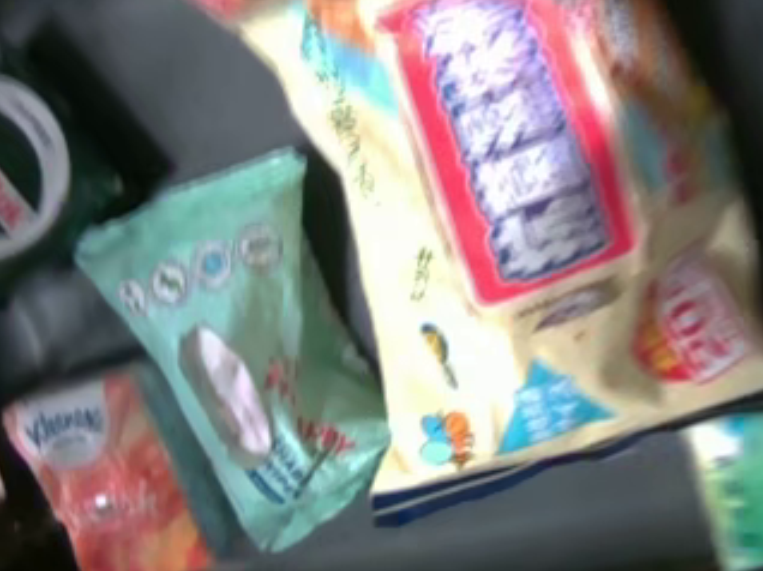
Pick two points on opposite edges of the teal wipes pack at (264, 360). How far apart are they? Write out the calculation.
True size ~ 11.2 cm
Opposite edges: (178, 187), (339, 509)
Size in the image = sqrt((339 - 178)**2 + (509 - 187)**2) = 360 px
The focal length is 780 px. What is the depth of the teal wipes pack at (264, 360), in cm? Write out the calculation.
Depth = focal length * true size / size in the image = 780 * 11.2 / 360 = 24.3 cm
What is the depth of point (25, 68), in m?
0.23
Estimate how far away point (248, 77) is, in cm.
24.7
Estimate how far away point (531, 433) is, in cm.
20.5
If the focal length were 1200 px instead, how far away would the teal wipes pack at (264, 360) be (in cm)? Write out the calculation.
Depth = focal length * true size / size in the image = 1200 * 11.2 / 360 = 37.3 cm
